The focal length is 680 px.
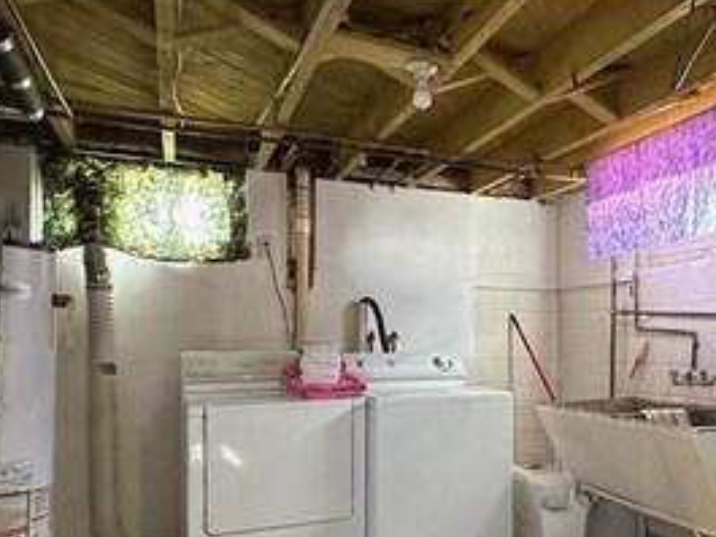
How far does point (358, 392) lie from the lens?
3176 mm

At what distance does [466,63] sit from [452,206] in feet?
5.83

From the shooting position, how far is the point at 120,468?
366 cm

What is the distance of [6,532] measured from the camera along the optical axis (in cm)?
247

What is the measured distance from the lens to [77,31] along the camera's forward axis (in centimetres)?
296

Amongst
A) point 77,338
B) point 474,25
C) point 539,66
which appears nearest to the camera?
point 474,25

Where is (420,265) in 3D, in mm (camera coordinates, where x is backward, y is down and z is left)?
(-4201, -2, -427)

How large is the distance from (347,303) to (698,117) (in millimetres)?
2200

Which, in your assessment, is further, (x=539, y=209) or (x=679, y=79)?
(x=539, y=209)

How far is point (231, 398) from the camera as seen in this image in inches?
125

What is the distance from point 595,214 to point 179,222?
222 cm

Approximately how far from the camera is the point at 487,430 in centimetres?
306

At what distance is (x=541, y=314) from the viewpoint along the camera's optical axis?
4.31m

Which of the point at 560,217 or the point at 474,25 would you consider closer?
the point at 474,25

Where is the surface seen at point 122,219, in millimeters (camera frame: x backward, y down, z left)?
(-3980, -216, 1103)

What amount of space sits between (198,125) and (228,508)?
174 centimetres

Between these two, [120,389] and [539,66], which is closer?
[539,66]

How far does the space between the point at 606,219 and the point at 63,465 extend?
9.71 feet

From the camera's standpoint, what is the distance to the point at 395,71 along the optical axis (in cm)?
252

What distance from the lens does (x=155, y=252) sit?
3.98m

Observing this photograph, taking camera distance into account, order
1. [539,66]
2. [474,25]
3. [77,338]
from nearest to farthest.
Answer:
[474,25] → [539,66] → [77,338]

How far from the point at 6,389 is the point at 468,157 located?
93.1 inches

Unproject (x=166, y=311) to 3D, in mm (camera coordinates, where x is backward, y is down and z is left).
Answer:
(-3913, 253, 906)
